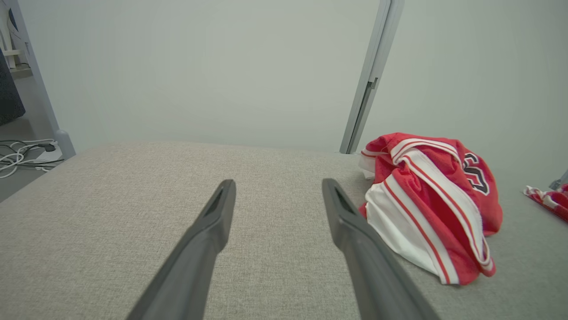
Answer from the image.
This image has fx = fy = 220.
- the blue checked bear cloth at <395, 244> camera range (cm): not found
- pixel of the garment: <435, 200>
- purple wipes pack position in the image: no purple wipes pack in this image
